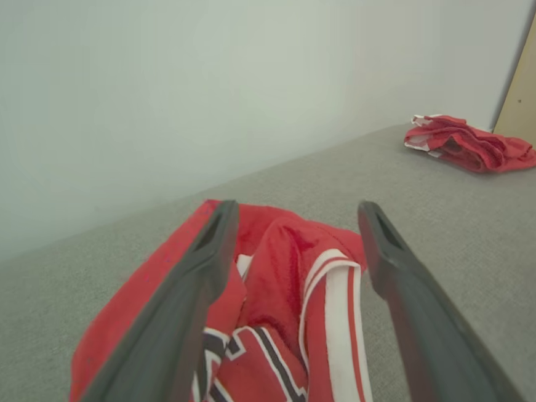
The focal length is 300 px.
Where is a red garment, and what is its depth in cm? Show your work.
Pixel: (485, 152)
Opposite edges: (414, 127), (531, 167)
Size in the image = √((531 - 414)² + (167 - 127)²) = 124 px
Actual size ≈ 17.1 cm
Distance = focal length · actual size / size in the image = 300 · 17.1 / 124 = 41.4 cm
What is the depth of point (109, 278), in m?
0.242
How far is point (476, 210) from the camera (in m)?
0.328
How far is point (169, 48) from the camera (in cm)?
42.8
